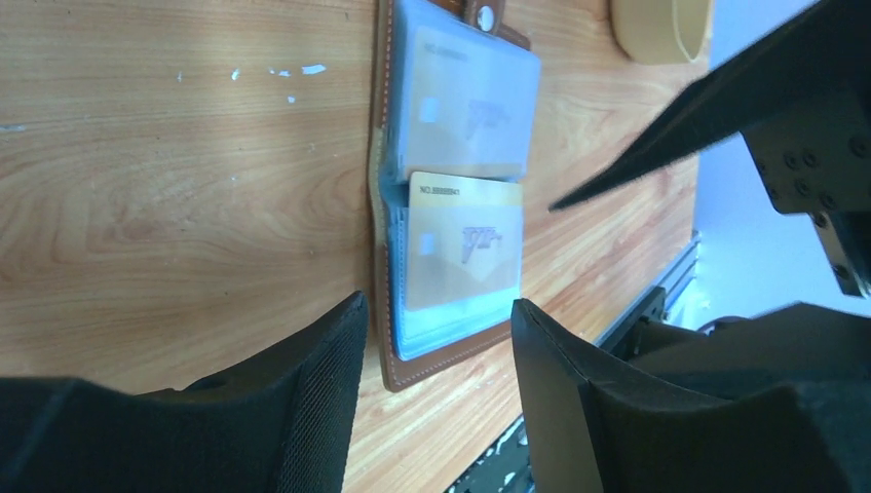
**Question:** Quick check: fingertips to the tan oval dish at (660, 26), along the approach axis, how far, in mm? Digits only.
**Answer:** 216

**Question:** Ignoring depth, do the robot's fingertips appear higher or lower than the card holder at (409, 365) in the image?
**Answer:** higher

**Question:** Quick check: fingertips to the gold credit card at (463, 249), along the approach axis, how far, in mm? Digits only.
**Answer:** 43

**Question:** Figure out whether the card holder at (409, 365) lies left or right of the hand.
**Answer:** left

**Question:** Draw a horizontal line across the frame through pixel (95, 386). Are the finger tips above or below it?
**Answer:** above

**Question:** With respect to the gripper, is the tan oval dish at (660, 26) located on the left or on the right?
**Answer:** right

